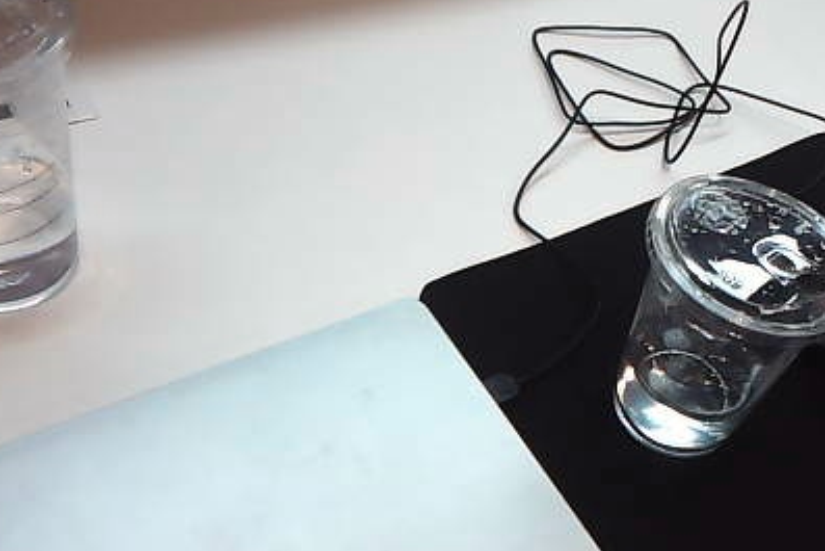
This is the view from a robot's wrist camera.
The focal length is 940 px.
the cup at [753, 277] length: 5 in.
